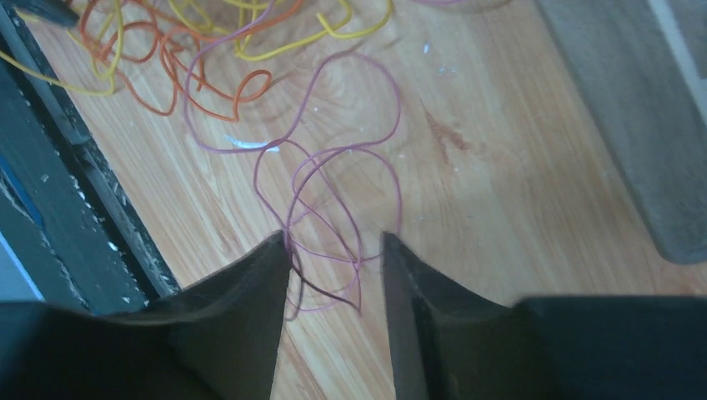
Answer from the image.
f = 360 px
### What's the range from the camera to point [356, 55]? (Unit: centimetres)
Point [356, 55] sits about 15.5 centimetres away.

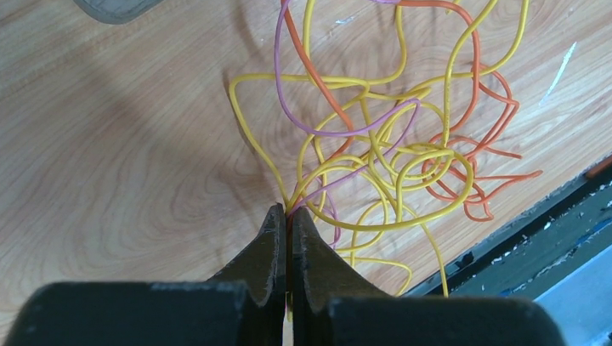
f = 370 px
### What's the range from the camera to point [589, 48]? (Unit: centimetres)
Point [589, 48] sits about 20.3 centimetres away.

